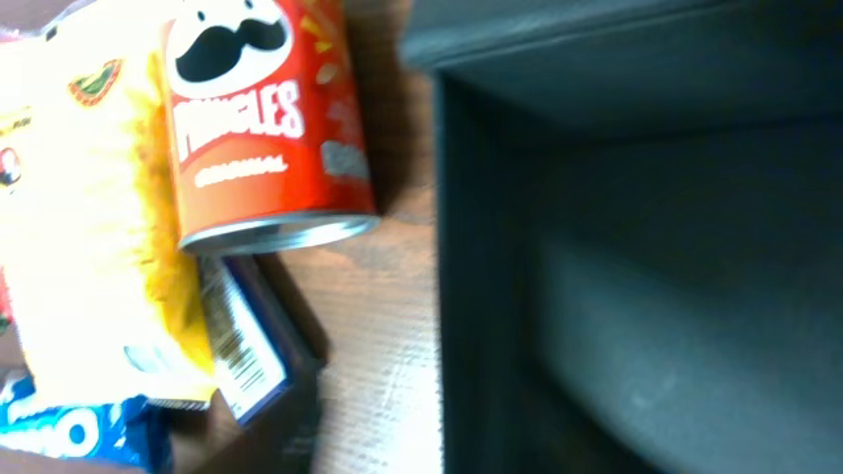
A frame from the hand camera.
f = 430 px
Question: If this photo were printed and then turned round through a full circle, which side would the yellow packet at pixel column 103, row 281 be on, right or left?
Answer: left

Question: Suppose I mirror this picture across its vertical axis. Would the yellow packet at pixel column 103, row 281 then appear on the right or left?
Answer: right

